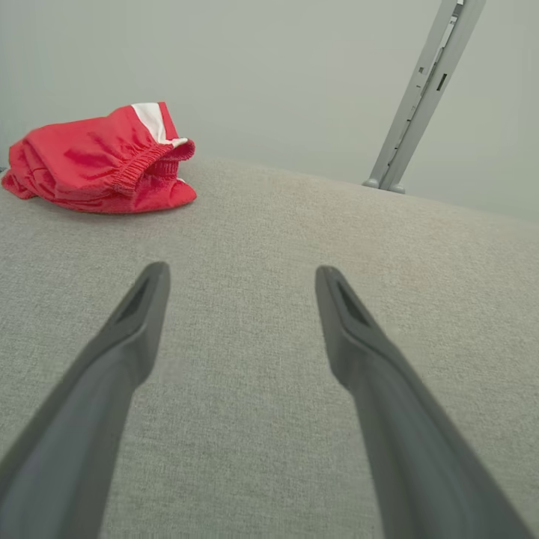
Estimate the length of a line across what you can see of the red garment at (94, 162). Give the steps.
True size ~ 19.0 cm
Opposite edges: (8, 171), (193, 152)
Size in the image = sqrt((193 - 8)**2 + (171 - 152)**2) = 186 px
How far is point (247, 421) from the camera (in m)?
0.231
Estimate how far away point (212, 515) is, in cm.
19.8
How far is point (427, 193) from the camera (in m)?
0.916
